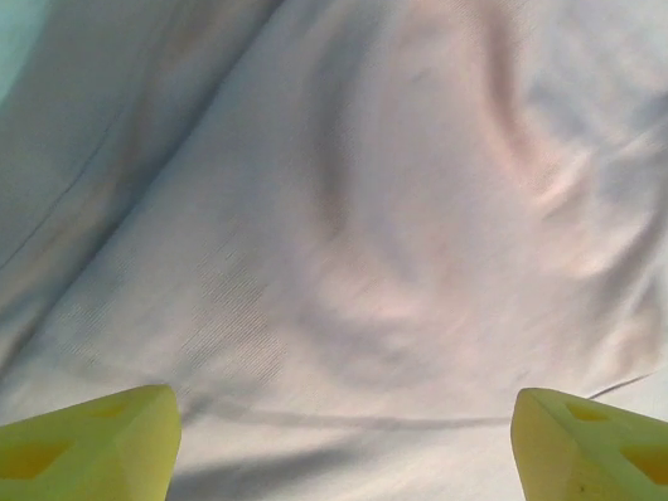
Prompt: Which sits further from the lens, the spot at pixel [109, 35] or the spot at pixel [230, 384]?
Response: the spot at pixel [230, 384]

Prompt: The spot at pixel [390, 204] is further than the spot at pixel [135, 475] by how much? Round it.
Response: ~8 cm

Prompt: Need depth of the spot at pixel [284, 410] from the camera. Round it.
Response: ~15 cm

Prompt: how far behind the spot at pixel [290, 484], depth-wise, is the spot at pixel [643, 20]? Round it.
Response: ~4 cm

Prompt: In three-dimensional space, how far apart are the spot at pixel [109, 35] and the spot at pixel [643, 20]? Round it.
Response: ~20 cm

